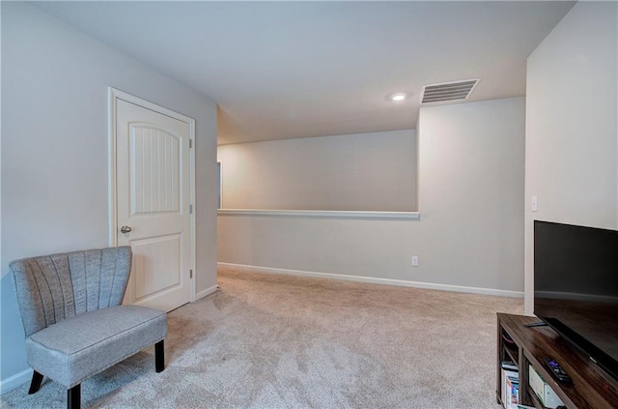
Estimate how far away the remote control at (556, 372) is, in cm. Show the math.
Edge pixels: (547, 358), (567, 383)
Real size across the view ≈ 12.4 cm
Apparent size = √((567 − 547)² + (383 − 358)²) = 32 px
Focal length ≈ 280 px
Depth = focal length × real size / apparent size = 280 × 12.4 / 32 = 108.5 cm
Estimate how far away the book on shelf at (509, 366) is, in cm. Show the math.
Edge pixels: (500, 365), (518, 367)
Real size across the view ≈ 9.2 cm
Apparent size = √((518 − 500)² + (367 − 365)²) = 18 px
Depth = focal length × real size / apparent size = 280 × 9.2 / 18 = 143.1 cm
